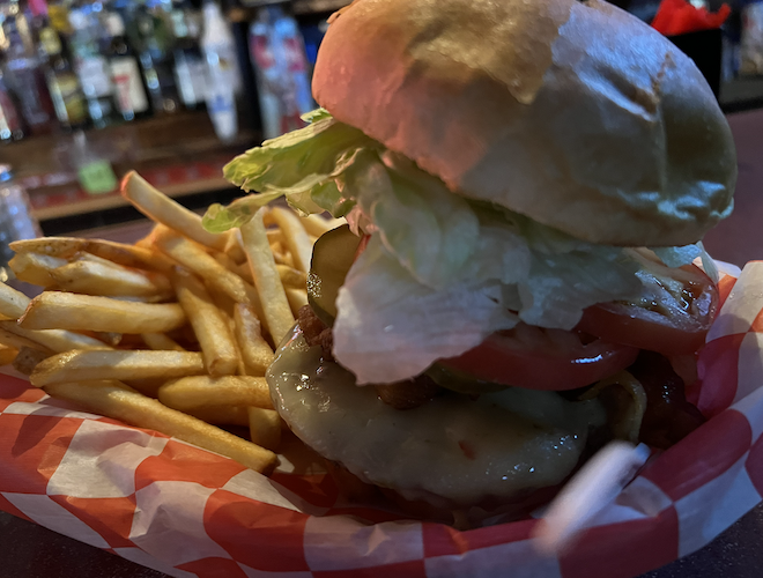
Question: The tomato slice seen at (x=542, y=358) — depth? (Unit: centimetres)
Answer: Approximately 22.7 cm

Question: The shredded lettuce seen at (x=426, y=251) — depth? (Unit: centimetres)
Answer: Approximately 20.9 cm

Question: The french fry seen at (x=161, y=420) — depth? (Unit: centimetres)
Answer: Approximately 28.2 cm

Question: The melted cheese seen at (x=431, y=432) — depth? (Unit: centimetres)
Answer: Approximately 24.5 cm

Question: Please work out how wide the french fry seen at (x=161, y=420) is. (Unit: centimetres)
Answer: Approximately 0.9 cm

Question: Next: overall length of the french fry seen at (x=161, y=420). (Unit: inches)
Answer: Approximately 3.3 in

